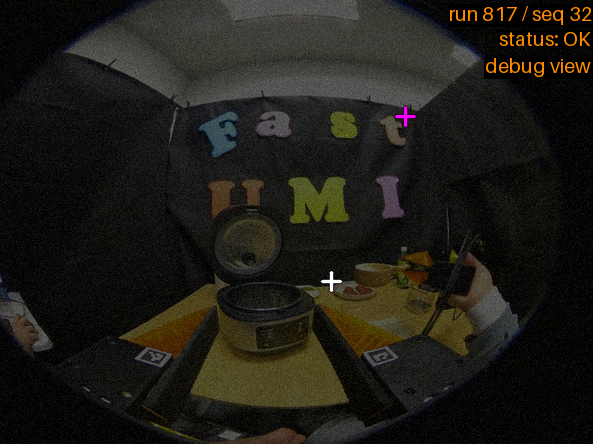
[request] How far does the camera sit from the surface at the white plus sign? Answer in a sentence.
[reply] The surface at the white plus sign sits about 43.2 inches away.
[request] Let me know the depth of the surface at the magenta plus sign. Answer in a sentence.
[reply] I'd say 45.6 inches.
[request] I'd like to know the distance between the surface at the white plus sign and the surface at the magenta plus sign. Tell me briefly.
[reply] About 58.8 inches.
